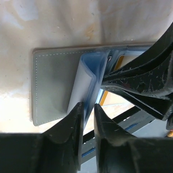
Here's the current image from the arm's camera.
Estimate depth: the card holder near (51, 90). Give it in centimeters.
Roughly 16.8cm
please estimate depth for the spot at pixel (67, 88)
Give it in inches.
Roughly 7.0in
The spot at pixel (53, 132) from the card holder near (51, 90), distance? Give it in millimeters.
Roughly 95mm
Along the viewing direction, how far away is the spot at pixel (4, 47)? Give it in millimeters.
Roughly 113mm
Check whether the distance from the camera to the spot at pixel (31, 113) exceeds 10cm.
Yes
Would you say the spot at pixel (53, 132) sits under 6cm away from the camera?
No
